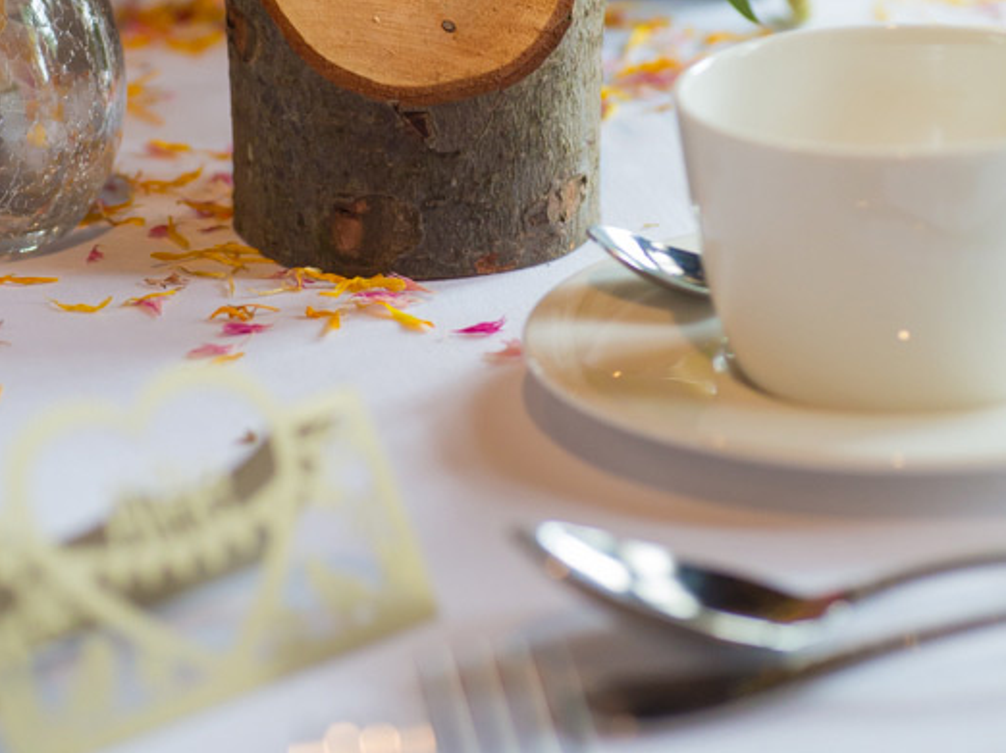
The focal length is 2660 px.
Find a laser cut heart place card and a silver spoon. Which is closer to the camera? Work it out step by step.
Laser cut heart place card: pixel (164, 565), depth ≈ 48.9 cm
Silver spoon: pixel (654, 259), depth ≈ 57.9 cm
Depths: 48.9 < 57.9
Answer: laser cut heart place card
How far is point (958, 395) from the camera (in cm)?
51.7
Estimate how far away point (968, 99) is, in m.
0.565
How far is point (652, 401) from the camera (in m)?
0.526
